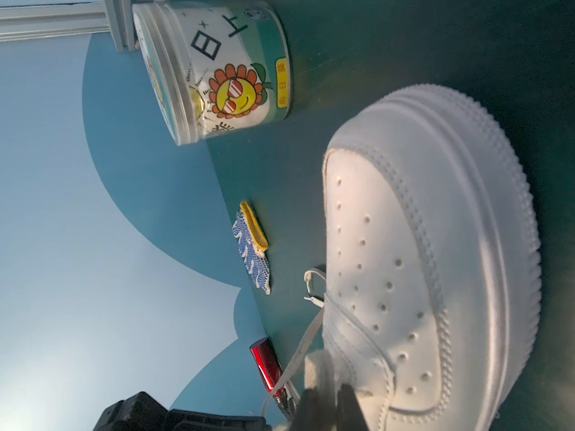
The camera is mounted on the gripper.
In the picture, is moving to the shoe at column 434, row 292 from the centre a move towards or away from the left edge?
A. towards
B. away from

B

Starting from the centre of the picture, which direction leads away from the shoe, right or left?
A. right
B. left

B

